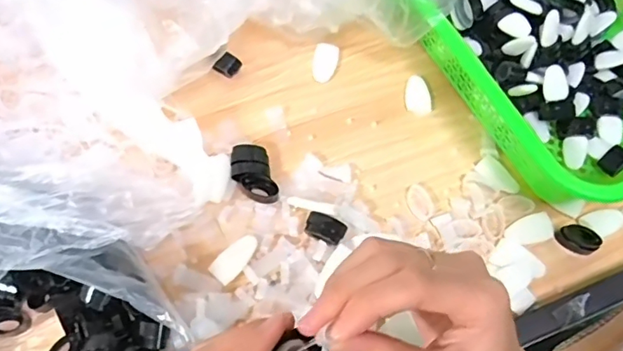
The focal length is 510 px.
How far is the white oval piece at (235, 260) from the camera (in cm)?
41.4
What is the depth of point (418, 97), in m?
0.507
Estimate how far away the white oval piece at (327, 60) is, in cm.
52.5
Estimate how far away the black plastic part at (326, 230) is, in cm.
42.3
